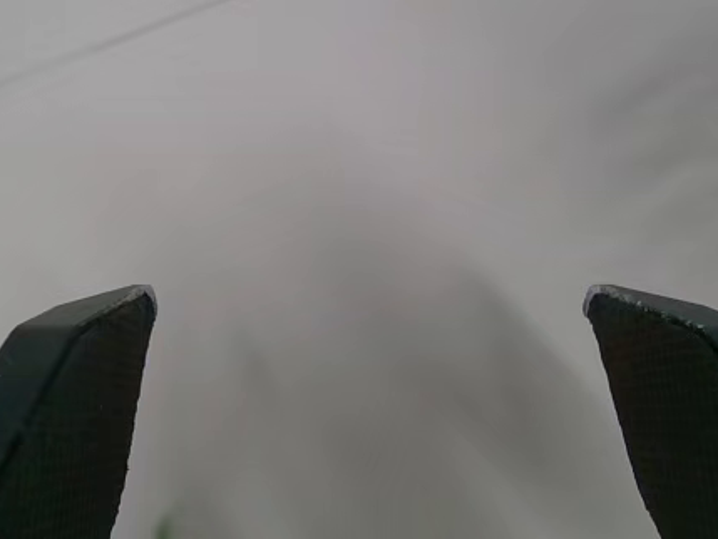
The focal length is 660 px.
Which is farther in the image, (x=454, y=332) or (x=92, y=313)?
(x=454, y=332)

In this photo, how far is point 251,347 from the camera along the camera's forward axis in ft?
0.491

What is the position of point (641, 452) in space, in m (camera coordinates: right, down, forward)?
(0.037, 0.024, 0.089)

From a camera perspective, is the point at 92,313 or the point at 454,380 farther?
the point at 454,380

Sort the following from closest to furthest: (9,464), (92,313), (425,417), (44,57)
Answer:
1. (9,464)
2. (92,313)
3. (425,417)
4. (44,57)

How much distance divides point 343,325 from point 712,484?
9.7 cm

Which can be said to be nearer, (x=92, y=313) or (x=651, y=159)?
(x=92, y=313)

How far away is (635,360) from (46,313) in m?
0.079

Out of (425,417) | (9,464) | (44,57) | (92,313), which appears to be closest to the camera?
(9,464)

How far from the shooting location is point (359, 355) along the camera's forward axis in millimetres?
156

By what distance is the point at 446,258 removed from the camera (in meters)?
0.177

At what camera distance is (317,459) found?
140 millimetres

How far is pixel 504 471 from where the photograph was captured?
13.9 centimetres

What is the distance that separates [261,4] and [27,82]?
83mm

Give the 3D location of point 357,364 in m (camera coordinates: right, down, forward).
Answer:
(-0.001, 0.022, 0.155)

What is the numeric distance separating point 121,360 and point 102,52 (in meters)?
0.151

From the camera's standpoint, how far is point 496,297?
171 millimetres

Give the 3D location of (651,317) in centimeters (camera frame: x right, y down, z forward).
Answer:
(3.8, 0.6, 8.7)

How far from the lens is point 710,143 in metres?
0.218

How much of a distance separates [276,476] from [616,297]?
0.077 meters

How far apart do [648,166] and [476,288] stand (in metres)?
0.078

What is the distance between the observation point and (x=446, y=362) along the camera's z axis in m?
0.159

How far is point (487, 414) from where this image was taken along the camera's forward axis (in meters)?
0.150
